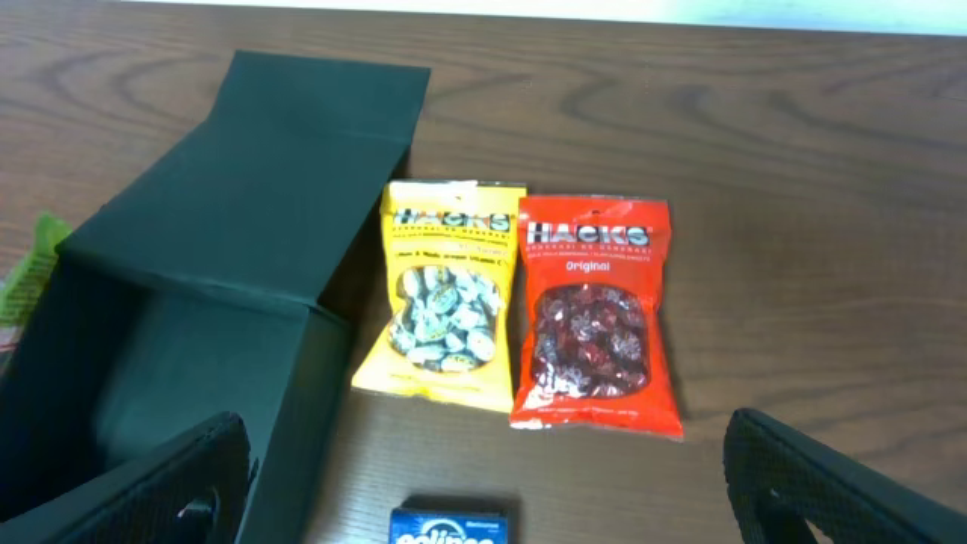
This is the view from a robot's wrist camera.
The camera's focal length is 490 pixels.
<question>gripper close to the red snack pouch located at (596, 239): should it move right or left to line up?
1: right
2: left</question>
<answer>1</answer>
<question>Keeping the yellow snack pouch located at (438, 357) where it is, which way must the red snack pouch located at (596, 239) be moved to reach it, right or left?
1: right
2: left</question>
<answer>2</answer>
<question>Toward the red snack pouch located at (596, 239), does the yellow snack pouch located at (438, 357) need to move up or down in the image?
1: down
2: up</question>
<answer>2</answer>
